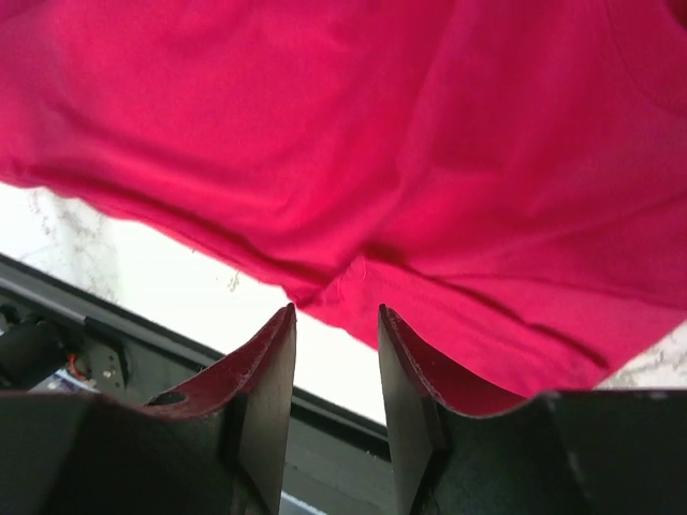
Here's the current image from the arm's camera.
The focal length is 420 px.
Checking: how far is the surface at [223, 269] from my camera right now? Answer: 31 cm or so.
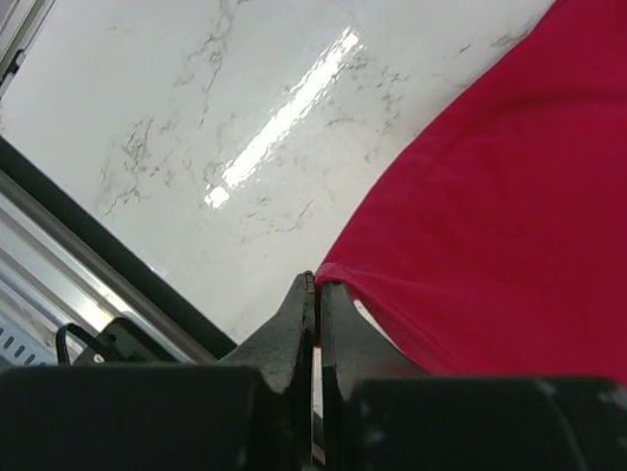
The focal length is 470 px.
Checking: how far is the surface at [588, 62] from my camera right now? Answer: 25 cm or so.
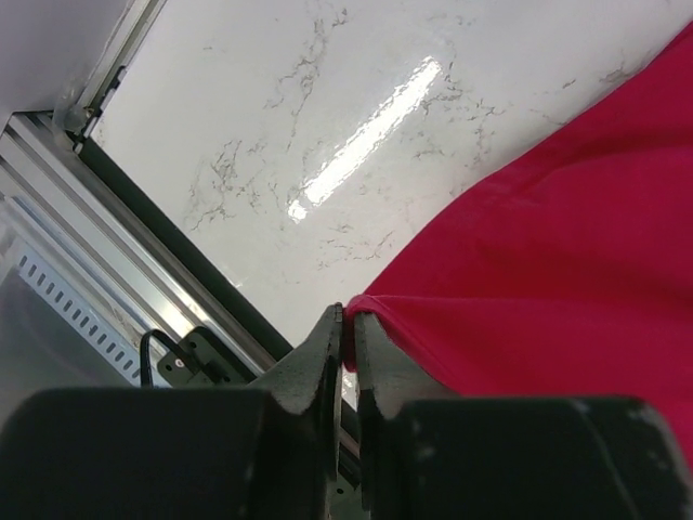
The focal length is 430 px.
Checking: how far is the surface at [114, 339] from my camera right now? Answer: 38 cm or so.
